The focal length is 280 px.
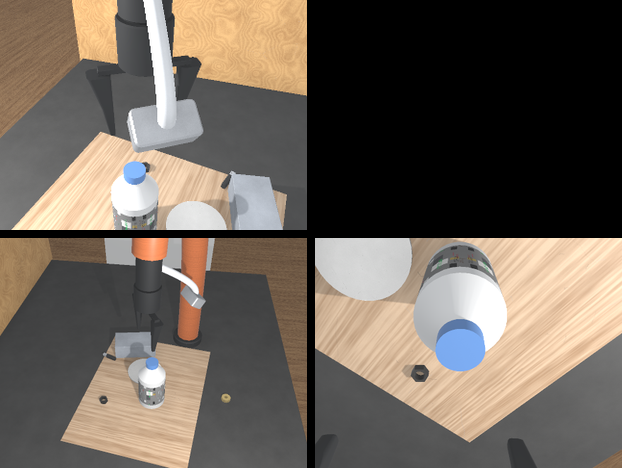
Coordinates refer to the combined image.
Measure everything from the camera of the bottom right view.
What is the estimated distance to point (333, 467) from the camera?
451 millimetres

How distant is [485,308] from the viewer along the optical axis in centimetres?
18.4

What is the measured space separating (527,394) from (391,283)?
22.1cm

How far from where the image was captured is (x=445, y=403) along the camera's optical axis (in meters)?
0.379

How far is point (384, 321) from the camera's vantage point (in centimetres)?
31.0

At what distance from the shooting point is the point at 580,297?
305 mm

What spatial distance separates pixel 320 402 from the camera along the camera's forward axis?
1.222ft

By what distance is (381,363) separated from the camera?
1.117 ft

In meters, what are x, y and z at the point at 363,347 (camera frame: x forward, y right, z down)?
(0.327, -0.126, -0.006)

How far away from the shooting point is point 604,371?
0.358m

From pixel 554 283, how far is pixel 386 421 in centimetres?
28.5

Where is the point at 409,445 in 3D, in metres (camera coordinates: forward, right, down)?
(0.425, -0.093, 0.145)

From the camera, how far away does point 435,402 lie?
377 mm

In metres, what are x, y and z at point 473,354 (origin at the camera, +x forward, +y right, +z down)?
(0.170, 0.003, 0.001)
